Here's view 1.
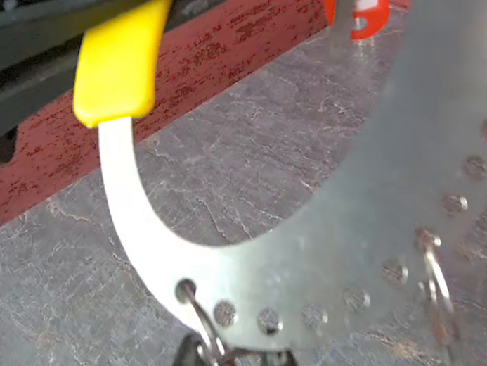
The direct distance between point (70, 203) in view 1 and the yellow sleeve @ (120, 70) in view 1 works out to 53.0cm.
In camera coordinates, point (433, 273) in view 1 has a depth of 9.1cm.
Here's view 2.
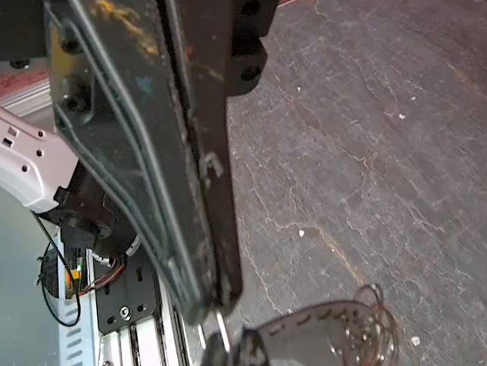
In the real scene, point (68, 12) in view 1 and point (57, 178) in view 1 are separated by 61.9cm, point to point.
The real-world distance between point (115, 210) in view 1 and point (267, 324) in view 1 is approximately 3.5cm.
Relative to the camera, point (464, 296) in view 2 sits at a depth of 47.9cm.
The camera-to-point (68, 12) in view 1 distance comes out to 9.1cm.
